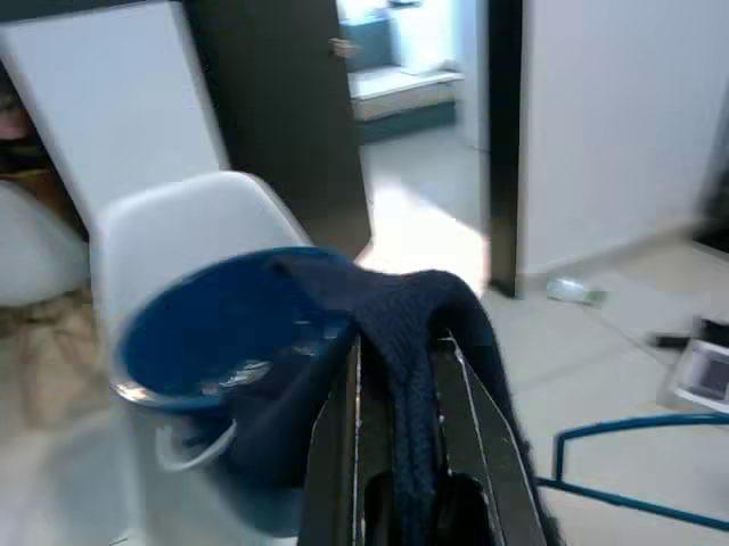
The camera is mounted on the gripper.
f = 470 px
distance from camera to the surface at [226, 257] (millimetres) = 751
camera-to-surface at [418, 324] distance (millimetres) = 80
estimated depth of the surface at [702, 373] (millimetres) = 1121
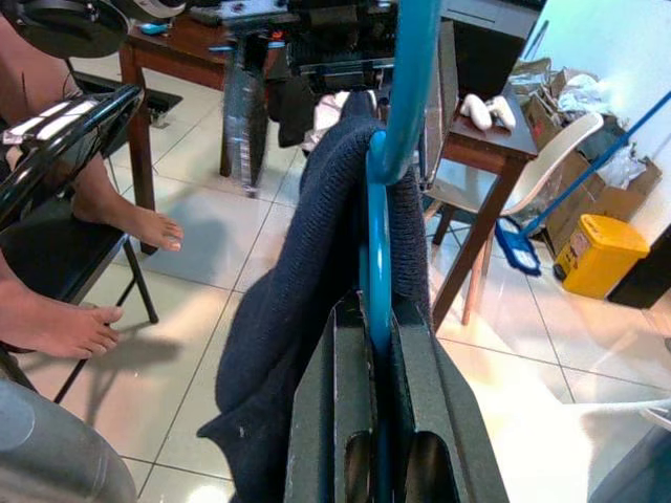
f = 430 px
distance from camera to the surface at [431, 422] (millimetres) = 64
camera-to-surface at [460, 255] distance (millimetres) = 1066
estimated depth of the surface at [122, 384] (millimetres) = 1078
